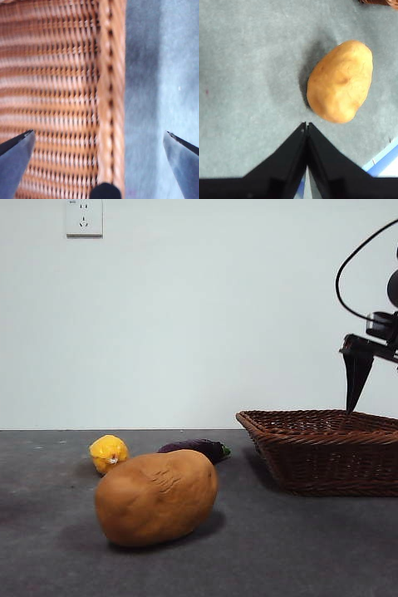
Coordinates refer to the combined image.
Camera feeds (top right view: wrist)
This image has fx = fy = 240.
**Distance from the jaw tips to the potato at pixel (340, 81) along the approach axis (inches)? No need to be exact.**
4 inches along the approach axis.

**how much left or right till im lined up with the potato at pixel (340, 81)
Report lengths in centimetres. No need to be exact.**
Probably 3 centimetres to the right.

